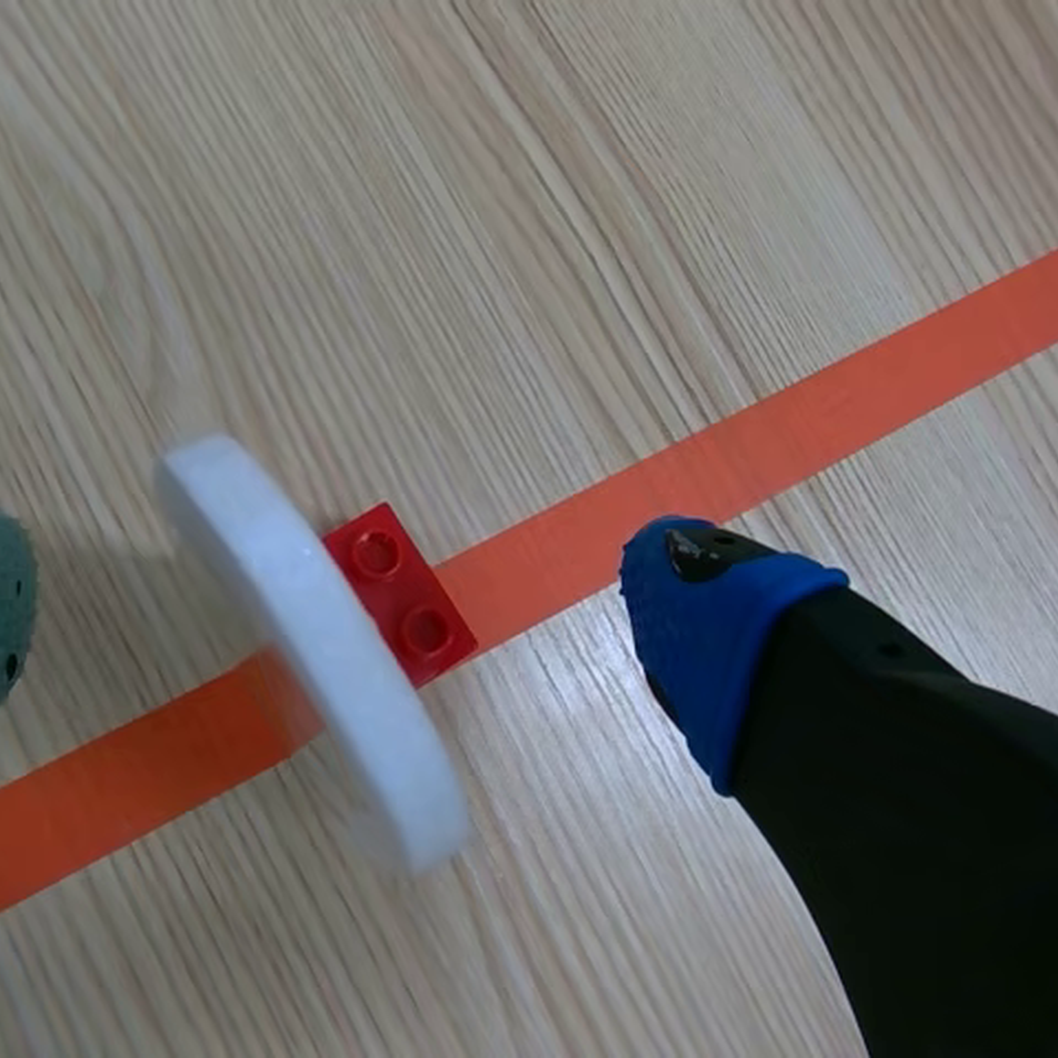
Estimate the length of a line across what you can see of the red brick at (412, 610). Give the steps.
Physical size ≈ 3.7 cm
Edges: (355, 518), (448, 668)
Size in the image = sqrt((448 - 355)^2 + (668 - 518)^2) = 176 px
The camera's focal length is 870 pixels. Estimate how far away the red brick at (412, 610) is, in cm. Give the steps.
Distance = focal length * physical size / size in the image = 870 * 3.7 / 176 = 18.3 cm
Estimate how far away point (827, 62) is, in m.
0.222
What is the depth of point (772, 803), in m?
0.095
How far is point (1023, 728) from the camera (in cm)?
6.5
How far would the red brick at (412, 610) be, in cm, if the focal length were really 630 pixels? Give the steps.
Distance = focal length * physical size / size in the image = 630 * 3.7 / 176 = 13.2 cm
